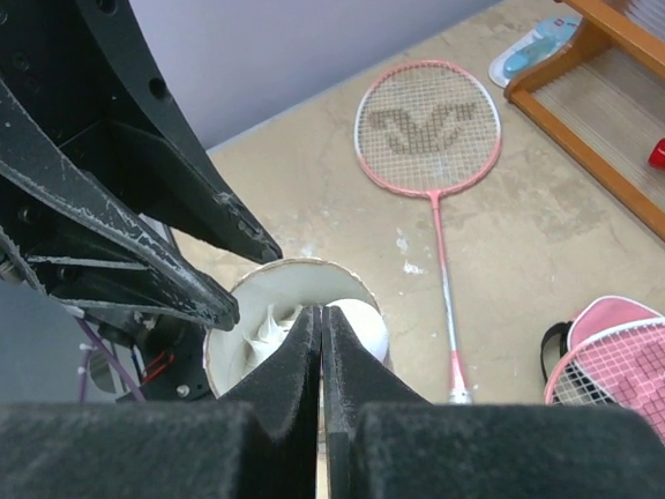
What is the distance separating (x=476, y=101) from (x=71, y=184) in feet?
2.13

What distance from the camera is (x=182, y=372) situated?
1.919 feet

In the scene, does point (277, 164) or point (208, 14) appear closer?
point (208, 14)

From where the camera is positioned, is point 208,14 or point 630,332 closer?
point 630,332

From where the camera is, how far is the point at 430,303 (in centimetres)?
58.6

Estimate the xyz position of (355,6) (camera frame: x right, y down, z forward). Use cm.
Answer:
(3.3, -35.4, 73.8)

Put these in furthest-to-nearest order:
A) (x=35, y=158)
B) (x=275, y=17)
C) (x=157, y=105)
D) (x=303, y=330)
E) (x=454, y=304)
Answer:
(x=275, y=17) → (x=454, y=304) → (x=157, y=105) → (x=35, y=158) → (x=303, y=330)

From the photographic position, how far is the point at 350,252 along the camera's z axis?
25.07 inches

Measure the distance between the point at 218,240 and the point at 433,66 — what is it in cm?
64.4

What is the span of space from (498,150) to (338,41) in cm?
30.1

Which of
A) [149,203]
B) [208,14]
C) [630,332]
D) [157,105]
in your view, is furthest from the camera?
[208,14]

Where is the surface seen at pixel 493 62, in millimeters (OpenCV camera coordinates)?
(234, -271, 737)

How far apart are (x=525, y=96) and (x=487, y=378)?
38.4 cm

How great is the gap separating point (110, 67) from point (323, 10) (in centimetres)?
61.8

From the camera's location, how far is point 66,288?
0.19 metres

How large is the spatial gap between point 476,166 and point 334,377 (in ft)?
2.00

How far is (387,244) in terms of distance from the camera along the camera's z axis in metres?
0.63

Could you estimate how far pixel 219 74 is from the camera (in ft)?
2.36

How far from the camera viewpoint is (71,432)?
32 mm

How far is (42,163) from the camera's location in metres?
0.15

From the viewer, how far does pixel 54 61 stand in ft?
0.57

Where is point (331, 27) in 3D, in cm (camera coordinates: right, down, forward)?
(-0.1, -32.8, 74.7)

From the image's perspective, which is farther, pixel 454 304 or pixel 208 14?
pixel 208 14
